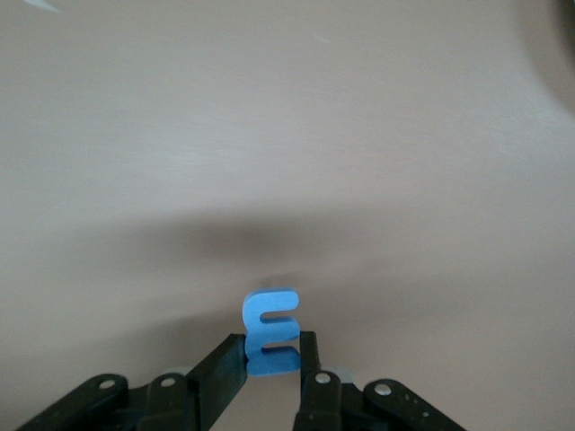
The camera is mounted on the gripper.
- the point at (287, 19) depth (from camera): 21cm.
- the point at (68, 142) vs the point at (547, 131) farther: The point at (547, 131).
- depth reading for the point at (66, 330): 20cm.
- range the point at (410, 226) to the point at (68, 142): 21cm.
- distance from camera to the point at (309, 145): 22cm.
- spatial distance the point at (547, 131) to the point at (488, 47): 7cm.
